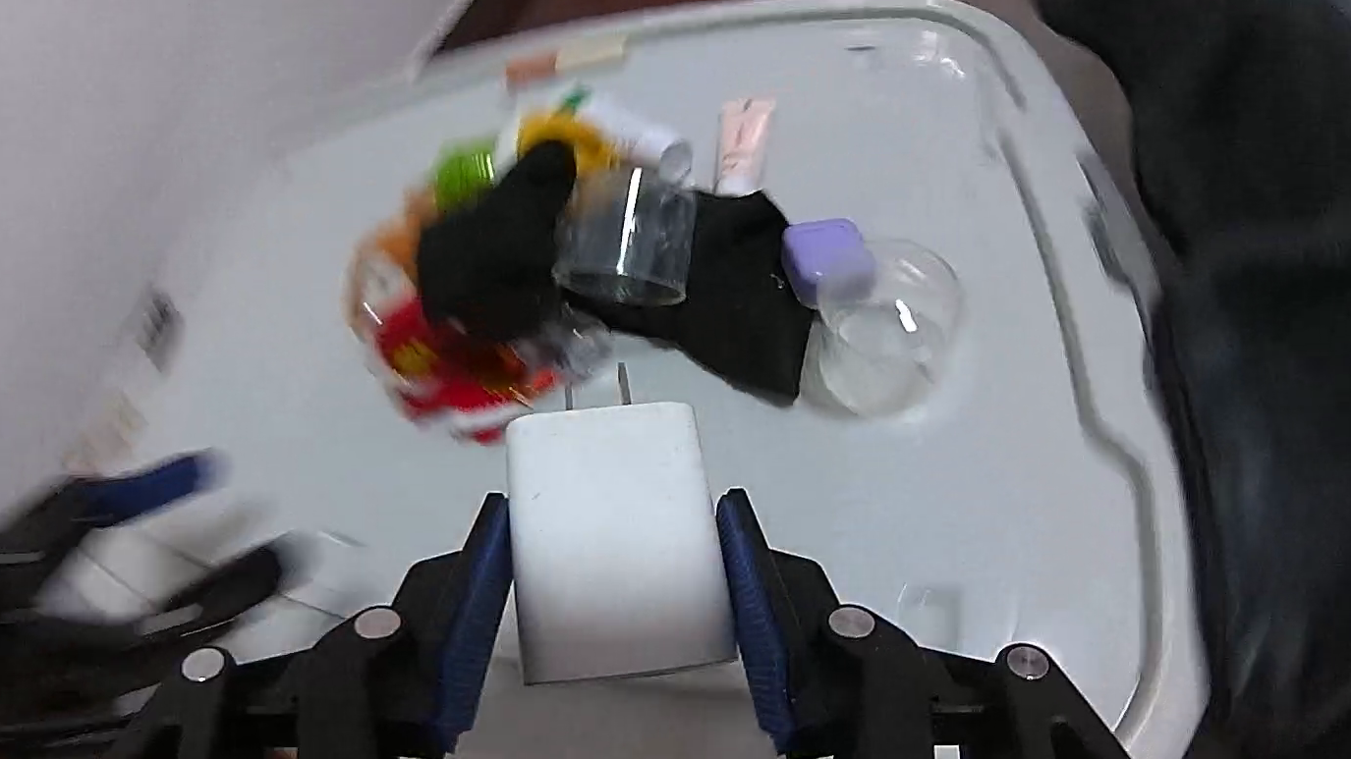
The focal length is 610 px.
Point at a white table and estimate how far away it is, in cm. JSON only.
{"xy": [908, 518], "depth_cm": 17.3}
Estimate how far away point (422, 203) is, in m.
0.289
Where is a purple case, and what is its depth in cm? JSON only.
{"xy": [826, 263], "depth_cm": 21.4}
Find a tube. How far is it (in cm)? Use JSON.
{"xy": [746, 140], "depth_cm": 28.1}
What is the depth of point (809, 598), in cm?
8.6
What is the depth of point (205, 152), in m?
0.674
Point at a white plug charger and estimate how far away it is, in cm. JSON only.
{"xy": [613, 538], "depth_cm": 10.8}
